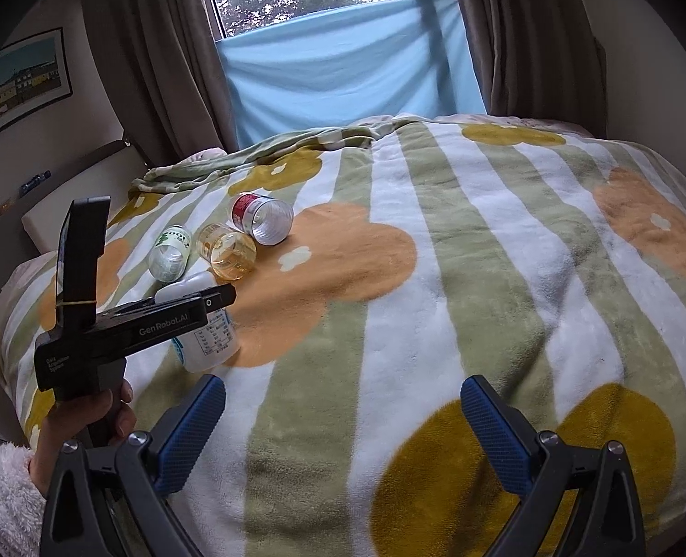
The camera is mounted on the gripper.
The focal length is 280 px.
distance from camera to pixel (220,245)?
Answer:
about 30.6 centimetres
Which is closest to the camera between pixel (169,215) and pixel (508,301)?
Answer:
pixel (508,301)
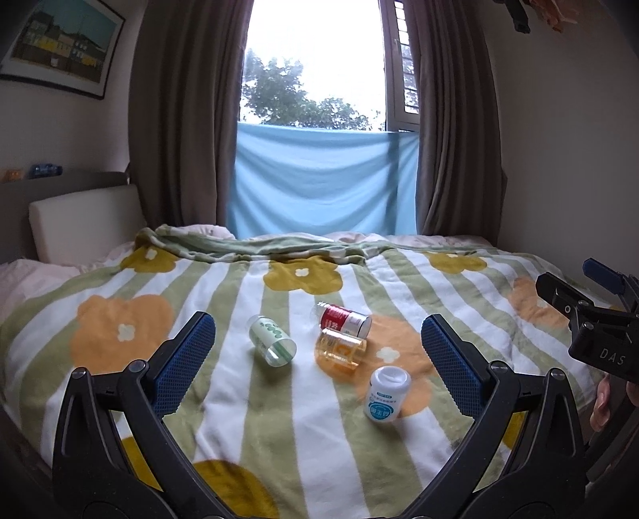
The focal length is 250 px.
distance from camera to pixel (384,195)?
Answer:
about 136.6 centimetres
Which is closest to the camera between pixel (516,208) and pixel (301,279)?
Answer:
pixel (301,279)
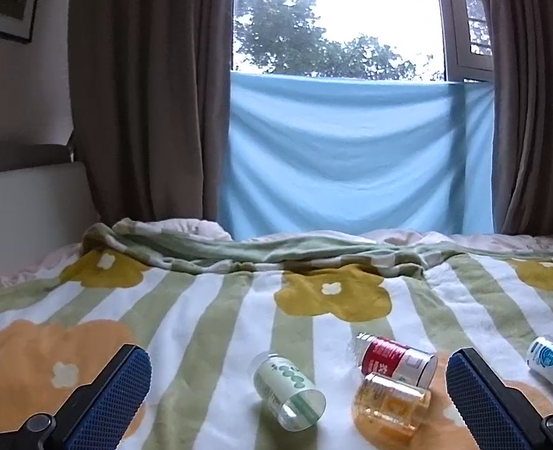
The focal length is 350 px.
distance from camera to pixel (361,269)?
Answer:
about 79.3 centimetres
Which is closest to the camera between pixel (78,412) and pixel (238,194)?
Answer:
pixel (78,412)
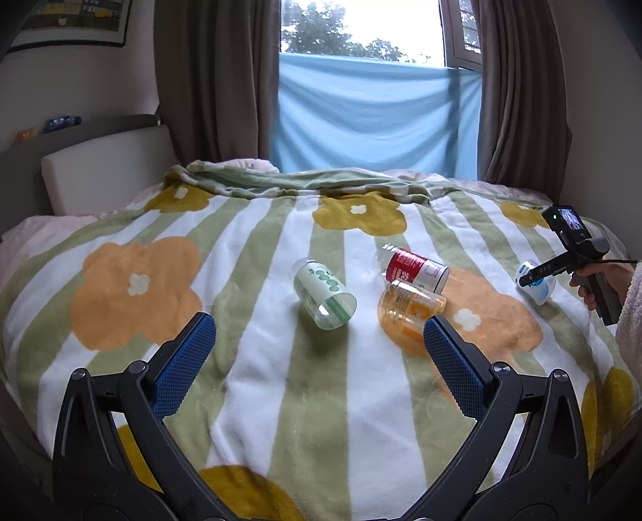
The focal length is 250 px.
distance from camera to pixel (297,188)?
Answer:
about 75.2 centimetres
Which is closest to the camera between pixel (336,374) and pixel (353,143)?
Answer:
pixel (336,374)
